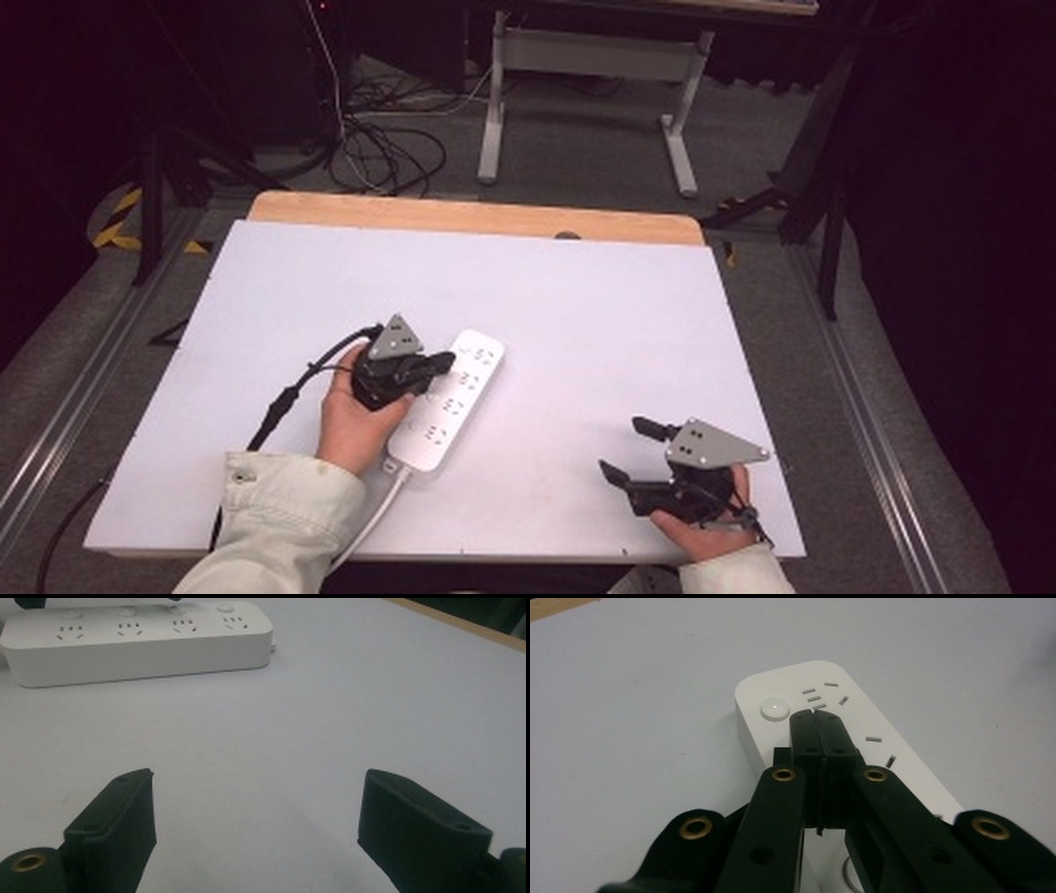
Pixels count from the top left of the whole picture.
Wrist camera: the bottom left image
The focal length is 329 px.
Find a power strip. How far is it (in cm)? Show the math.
Location: (136, 634)
Edges: (1, 651), (271, 630)
Size in the image = √((271 − 1)² + (651 − 630)²) = 271 px
True size ≈ 19.7 cm
Distance from the camera = focal length × true size / size in the image = 329 × 19.7 / 271 = 23.9 cm
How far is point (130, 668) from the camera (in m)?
0.248
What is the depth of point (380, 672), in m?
0.288
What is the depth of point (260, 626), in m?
0.265
